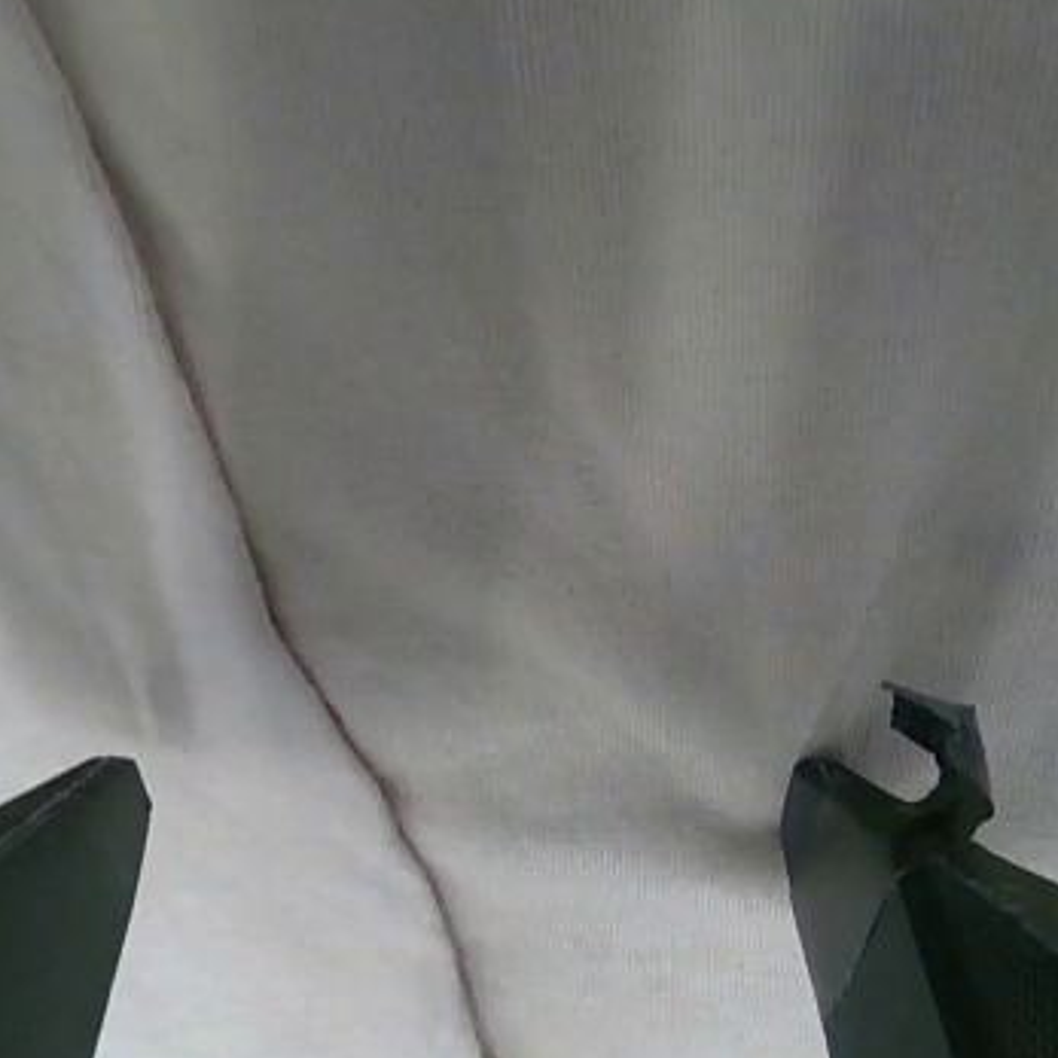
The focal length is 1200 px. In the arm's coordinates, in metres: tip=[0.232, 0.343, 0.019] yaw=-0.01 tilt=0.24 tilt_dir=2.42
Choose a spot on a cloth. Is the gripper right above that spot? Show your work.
Cloth: at (425, 388)
Spot straight below the gripper: (471, 749)
Error right in the picture ≈ -0.005 m
Error up in the picture ≈ 0.053 m
Picture right, in the arm's axes = (cos(yaw), sin(yaw)) = (cos(-0.01), sin(-0.01)) = (1.000, -0.010)
Picture up, in the arm's axes = (-sin(yaw), cos(yaw)) = (0.010, 1.000)
Move = error right × picture right + error up × picture up = -0.005 × (1.000, -0.010) + 0.053 × (0.010, 1.000) = (-0.004, 0.053) m
Goal = tip + move = (0.232, 0.343) + (-0.004, 0.053) = (0.228, 0.396) m
Distance to move = √((-0.004)² + 0.053²) = 0.053 m
Lined up (within 0.02 m)? 0.053 ≥ 0.02, so no
